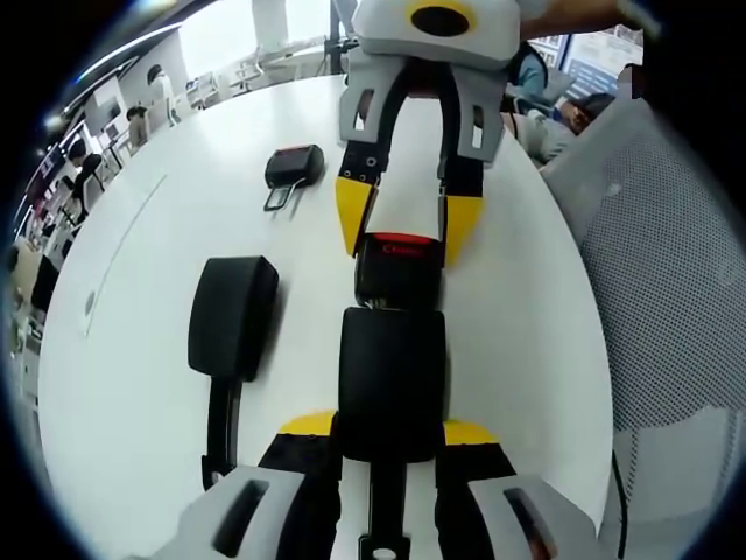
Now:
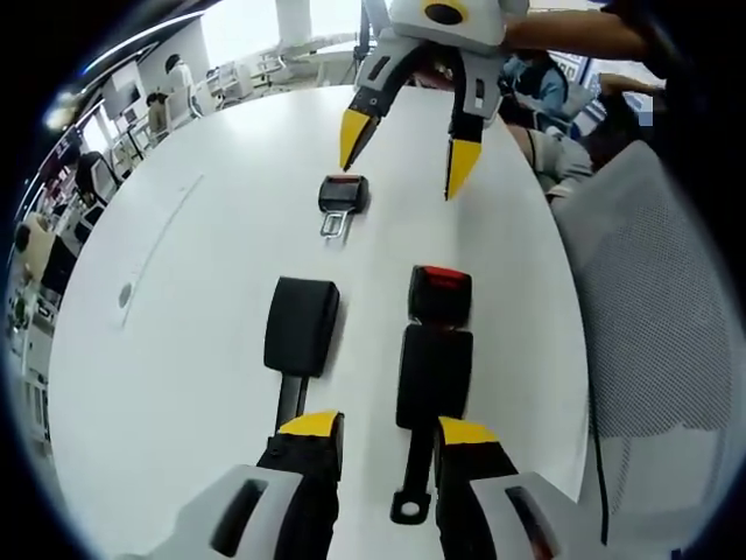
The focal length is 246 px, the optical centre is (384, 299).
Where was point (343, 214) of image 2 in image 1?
[291, 186]
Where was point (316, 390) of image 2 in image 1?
[251, 396]
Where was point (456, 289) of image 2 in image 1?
[419, 258]
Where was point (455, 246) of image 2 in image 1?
[422, 213]
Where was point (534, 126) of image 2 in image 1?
[515, 111]
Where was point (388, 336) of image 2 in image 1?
[332, 324]
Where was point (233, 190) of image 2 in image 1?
[190, 185]
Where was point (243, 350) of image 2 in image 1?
[180, 349]
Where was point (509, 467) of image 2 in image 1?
on the gripper
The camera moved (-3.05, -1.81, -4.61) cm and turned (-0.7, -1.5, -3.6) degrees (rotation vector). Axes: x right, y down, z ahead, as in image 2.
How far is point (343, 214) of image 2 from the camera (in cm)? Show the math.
Same point in image 1: (291, 186)
Lens distortion: too large to triangulate
Estimated depth ≈ 24.4 cm
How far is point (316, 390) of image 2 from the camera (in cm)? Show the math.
Same point in image 1: (251, 396)
Lens distortion: too large to triangulate
Estimated depth ≈ 18.0 cm
